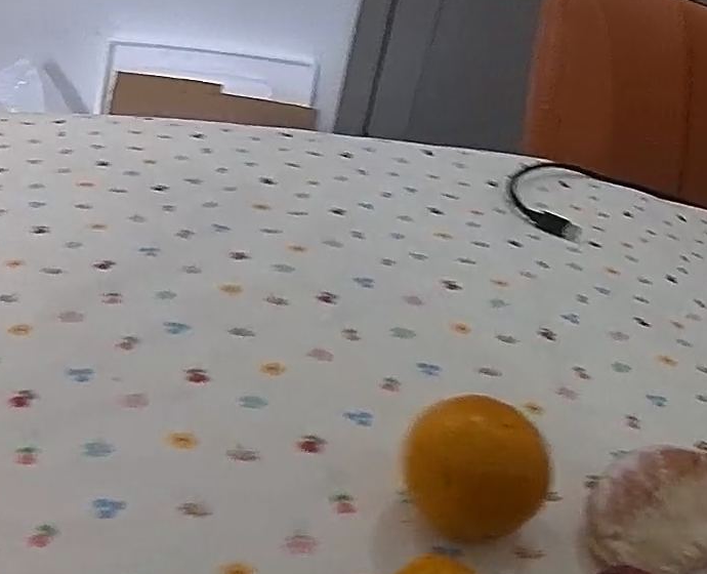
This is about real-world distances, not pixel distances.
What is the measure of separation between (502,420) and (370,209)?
0.696ft

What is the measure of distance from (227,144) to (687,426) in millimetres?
301

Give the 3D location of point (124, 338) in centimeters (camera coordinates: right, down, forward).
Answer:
(-7.8, 1.6, 25.2)

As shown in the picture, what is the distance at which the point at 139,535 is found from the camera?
0.583 feet

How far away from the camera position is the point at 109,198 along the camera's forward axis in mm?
351

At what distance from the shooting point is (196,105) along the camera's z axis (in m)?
1.587

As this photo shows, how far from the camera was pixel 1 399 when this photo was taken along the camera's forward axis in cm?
21.3

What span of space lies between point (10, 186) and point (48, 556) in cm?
23.7

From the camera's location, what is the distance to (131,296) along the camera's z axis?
0.904 feet

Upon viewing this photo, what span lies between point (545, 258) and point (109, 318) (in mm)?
211

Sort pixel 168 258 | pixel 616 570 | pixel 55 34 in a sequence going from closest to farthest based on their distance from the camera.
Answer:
1. pixel 616 570
2. pixel 168 258
3. pixel 55 34

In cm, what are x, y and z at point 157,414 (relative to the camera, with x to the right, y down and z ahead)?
(-5.9, 3.6, 22.1)

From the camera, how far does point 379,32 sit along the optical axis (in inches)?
62.95

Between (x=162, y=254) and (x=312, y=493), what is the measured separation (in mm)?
144

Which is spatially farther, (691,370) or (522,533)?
(691,370)

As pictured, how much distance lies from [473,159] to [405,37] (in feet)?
3.978

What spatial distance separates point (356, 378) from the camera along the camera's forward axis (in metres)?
0.255

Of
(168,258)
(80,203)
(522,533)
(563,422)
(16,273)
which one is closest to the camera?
(522,533)

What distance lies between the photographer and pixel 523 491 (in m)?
0.185

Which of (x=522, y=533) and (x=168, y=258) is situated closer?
(x=522, y=533)

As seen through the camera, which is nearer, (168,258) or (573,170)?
(168,258)

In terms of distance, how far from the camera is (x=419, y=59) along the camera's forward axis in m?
1.633

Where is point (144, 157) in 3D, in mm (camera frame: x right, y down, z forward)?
(-115, -73, 407)
